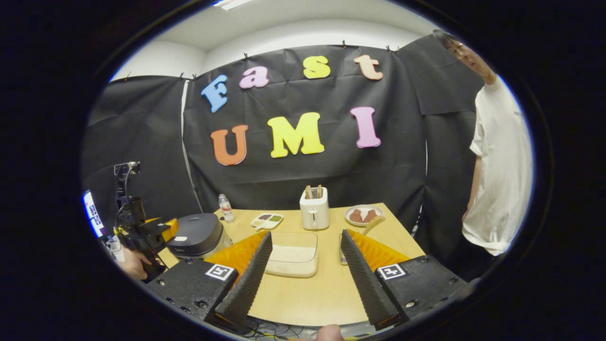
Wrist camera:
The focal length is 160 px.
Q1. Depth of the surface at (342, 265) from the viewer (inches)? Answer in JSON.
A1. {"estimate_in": 15.9}

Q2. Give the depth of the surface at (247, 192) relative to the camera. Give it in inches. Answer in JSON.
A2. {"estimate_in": 40.4}

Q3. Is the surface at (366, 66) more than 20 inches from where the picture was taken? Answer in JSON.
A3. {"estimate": true}

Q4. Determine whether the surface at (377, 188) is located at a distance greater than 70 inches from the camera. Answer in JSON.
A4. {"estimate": false}

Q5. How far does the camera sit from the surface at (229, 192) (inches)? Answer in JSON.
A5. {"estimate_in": 39.9}

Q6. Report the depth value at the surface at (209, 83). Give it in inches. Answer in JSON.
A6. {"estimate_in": 32.2}

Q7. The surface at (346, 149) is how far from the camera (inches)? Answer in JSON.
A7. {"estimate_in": 37.1}

